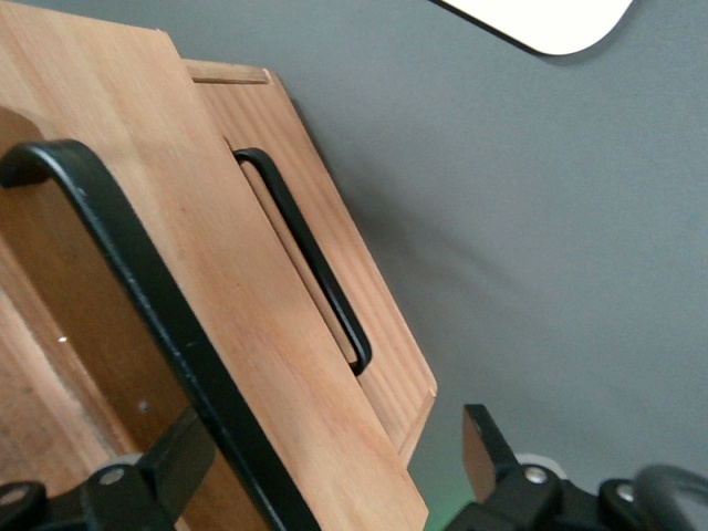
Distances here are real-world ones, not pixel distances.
If I drew a straight line from point (395, 18) to point (232, 143), how long would it be?
Roughly 6.2 in.

Depth of point (496, 477) from the viewer?
Estimated at 4.0 in.

Is distance camera to point (466, 330) smaller than 30 in?
yep

